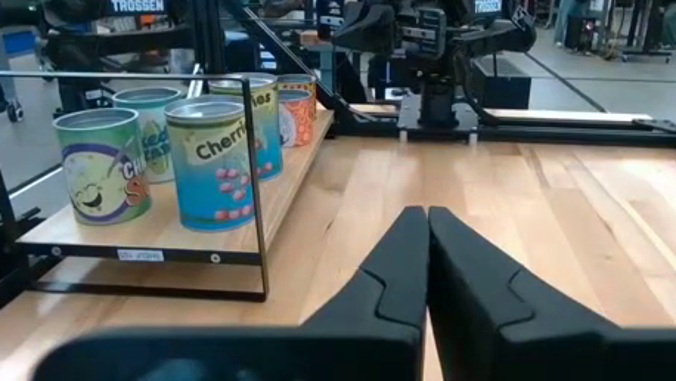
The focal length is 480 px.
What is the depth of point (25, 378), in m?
0.308
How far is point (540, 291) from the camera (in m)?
0.067
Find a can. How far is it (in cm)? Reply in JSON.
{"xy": [101, 133], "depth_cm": 38.0}
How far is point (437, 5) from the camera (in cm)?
65.5
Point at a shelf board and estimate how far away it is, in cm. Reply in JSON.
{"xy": [155, 231], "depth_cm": 39.6}
